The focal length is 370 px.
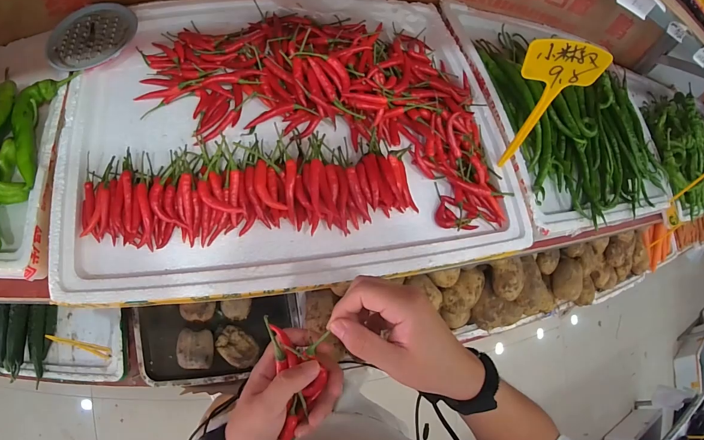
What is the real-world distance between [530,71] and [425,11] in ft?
1.106

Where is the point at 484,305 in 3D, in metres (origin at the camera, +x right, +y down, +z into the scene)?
(0.303, 0.185, 0.772)

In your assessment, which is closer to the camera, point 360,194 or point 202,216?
point 202,216

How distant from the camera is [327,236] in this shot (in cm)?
41.9

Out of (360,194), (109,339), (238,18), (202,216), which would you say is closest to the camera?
(202,216)

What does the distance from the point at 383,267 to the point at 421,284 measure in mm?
294

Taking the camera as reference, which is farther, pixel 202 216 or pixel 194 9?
pixel 194 9

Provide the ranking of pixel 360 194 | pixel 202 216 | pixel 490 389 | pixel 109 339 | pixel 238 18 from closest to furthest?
pixel 490 389, pixel 202 216, pixel 360 194, pixel 238 18, pixel 109 339

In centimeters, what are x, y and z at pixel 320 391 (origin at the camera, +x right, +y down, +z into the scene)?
(-2.2, 15.1, 30.0)

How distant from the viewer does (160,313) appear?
0.673 metres

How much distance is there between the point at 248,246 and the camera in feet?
1.286

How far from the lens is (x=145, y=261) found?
1.151 feet

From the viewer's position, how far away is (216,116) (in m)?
0.425

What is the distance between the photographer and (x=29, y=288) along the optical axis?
1.002 ft

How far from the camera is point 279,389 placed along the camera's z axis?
0.269 m

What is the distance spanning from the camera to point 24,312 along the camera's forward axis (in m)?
0.496

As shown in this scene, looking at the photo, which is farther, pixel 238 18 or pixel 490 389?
pixel 238 18

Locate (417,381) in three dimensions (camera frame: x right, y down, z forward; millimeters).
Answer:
(57, 125, 268)

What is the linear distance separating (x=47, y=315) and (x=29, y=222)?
42.9cm

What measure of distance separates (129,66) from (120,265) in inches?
11.32

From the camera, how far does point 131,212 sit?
0.332 m

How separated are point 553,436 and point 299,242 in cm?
37.4

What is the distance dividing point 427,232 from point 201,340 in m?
0.486
